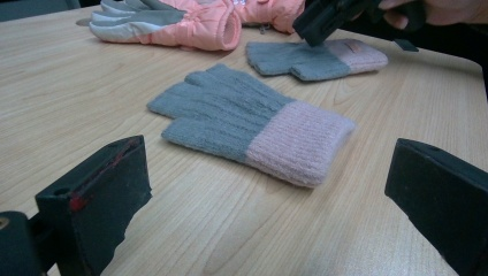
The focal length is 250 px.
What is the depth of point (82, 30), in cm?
35.9
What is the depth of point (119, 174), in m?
0.074
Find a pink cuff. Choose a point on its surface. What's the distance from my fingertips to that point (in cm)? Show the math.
Where the fingertips would meet: at (265, 154), depth ≈ 11.4 cm
Pink cuff: at (299, 143), depth ≈ 16.5 cm
Ahead = object depth − fingertip depth = 16.5 − 11.4 = 5.1 cm
Right of the fingertips ≈ 2.7 cm
Down from the fingertips ≈ -0.4 cm
Total distance = √(ahead² + right² + down²) = √(5.1² + 2.7² + (-0.4)²) = 5.8 cm
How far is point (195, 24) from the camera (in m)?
0.296
